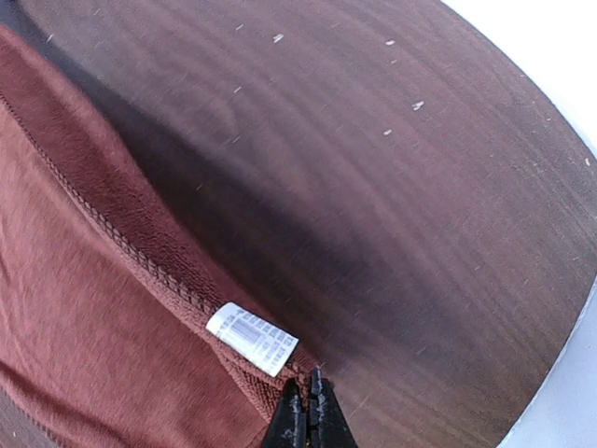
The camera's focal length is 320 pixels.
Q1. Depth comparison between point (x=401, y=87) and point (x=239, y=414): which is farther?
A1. point (x=401, y=87)

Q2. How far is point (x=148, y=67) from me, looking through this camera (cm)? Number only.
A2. 19.5

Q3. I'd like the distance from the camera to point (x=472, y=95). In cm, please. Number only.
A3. 20.9

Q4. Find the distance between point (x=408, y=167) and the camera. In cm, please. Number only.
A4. 19.2

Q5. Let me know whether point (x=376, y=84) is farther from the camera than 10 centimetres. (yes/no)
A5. Yes

